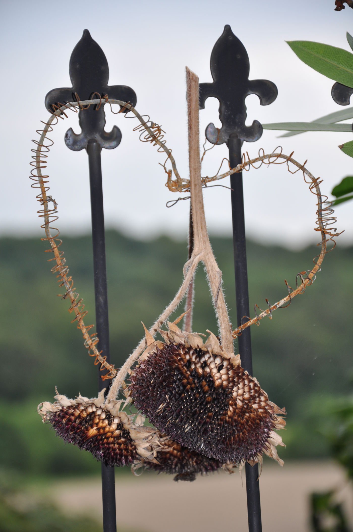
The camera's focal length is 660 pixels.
### Let me know the depth of the rusty wire. A rough figure will do.
582 mm

### Estimate the camera's range to the second fleur-de-lis finial at (84, 87). A rough figure will do.
583 mm

### What's the range from the camera to the dried sunflower head at (205, 399)? A rough figure will do.
466 mm

### Let me know the depth of the point at (250, 406). A rough figure will do.
473 mm

### what is distance of the point at (100, 260) to the camera
A rough figure will do.
597 mm

### How far away does the point at (230, 409) sit from the point where this was shot? A rough figure will do.
467 mm

### Are the camera and the point at (268, 95) more than 1200 mm apart? Answer yes or no.
No

